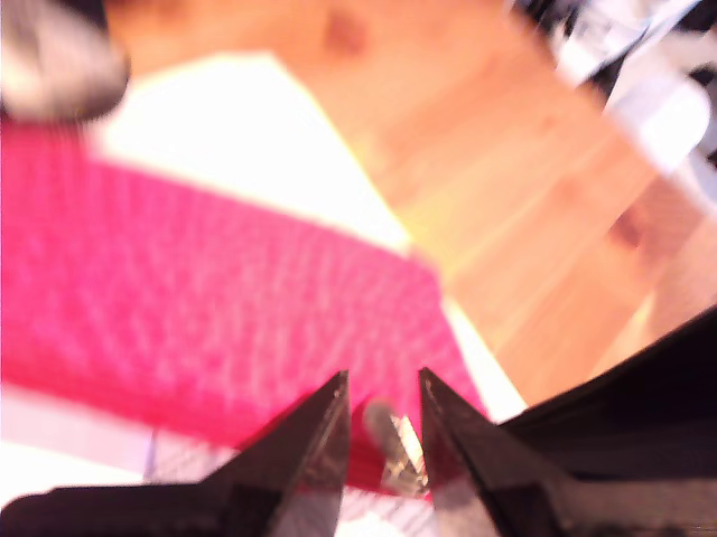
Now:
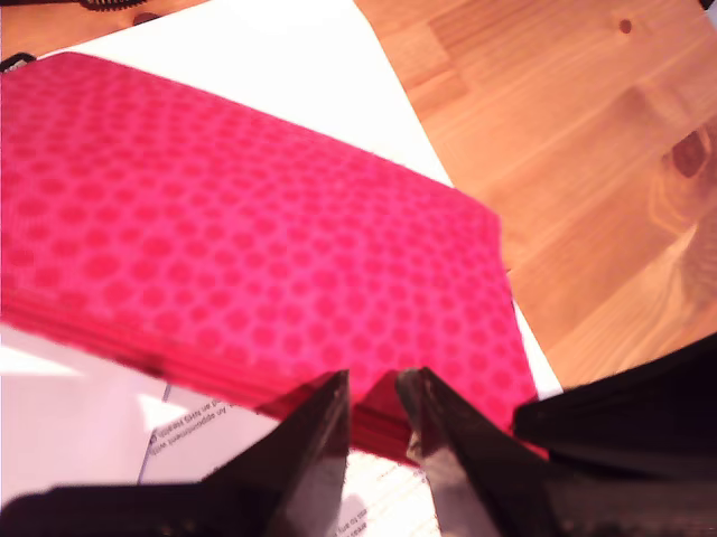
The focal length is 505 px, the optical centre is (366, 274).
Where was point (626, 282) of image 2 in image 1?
[604, 353]
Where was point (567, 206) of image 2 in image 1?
[532, 284]
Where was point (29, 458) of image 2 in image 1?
out of view
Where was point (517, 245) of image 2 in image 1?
[494, 325]
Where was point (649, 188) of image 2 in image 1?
[602, 261]
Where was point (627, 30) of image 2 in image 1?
[550, 127]
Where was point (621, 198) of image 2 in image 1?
[579, 272]
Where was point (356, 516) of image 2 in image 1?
out of view
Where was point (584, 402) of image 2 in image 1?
moved
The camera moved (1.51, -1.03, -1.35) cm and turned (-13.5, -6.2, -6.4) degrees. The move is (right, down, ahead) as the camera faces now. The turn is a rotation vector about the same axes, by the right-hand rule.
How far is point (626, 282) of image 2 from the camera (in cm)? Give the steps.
Same point in image 1: (604, 353)
Lens distortion: small
With the camera's turn undone = (604, 353) rotated by (13.5, 6.2, 6.4) degrees = (666, 265)
Disparity in x = 666 − 626 = 40 px
Pixels from centre = 666 − 366 = 300 px
Depth = (focal length × move right − pixels from centre × move ahead) / disparity = (505 × 1.51 − 300 × (-1.35)) / 40 = (762.55 − (-405)) / 40 = 1167.55 / 40 = 29.2 cm
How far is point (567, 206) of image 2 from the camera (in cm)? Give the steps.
Same point in image 1: (532, 284)
Lens distortion: small
With the camera's turn undone = (532, 284) rotated by (13.5, 6.2, 6.4) degrees = (604, 184)
Disparity in x = 604 − 567 = 37 px
Pixels from centre = 604 − 366 = 238 px
Depth = (focal length × move right − pixels from centre × move ahead) / disparity = (505 × 1.51 − 238 × (-1.35)) / 37 = (762.55 − (-321.3)) / 37 = 1083.85 / 37 = 29.3 cm
